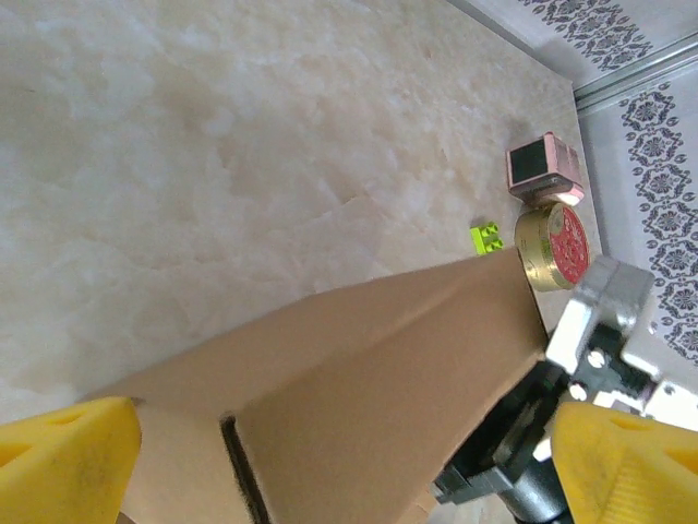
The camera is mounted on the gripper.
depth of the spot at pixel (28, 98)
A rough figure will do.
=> 0.21 m
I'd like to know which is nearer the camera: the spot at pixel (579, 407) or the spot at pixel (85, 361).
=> The spot at pixel (579, 407)
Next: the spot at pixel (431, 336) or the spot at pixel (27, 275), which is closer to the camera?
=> The spot at pixel (431, 336)
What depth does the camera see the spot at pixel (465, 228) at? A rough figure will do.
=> 0.43 m
